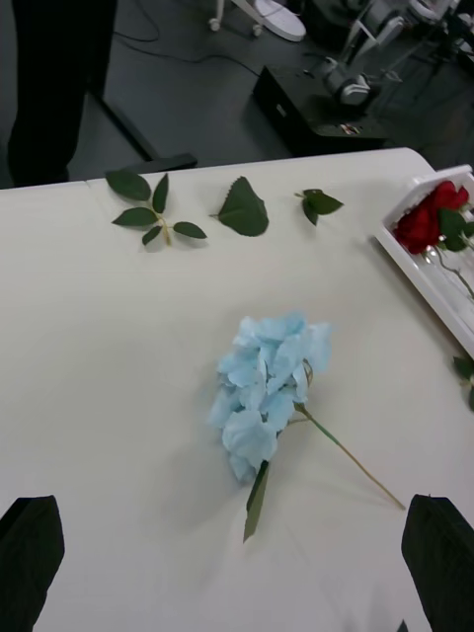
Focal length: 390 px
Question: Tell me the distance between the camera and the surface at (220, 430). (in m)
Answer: about 0.41 m

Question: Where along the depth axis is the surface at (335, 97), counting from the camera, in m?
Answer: about 2.29 m

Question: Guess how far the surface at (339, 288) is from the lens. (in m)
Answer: about 0.61 m

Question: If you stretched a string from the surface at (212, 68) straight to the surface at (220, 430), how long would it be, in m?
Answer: about 2.54 m

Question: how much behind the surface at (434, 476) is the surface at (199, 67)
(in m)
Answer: about 1.78 m

